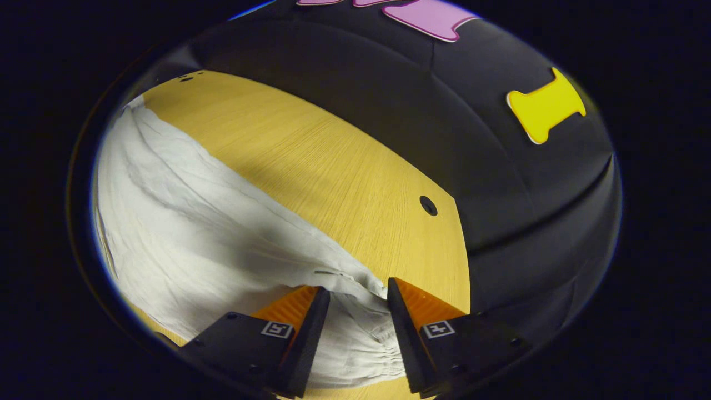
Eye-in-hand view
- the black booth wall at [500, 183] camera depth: 15 inches
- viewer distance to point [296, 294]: 4 inches
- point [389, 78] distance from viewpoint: 11 inches
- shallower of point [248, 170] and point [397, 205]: point [248, 170]
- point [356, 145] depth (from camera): 14 inches
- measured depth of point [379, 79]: 12 inches
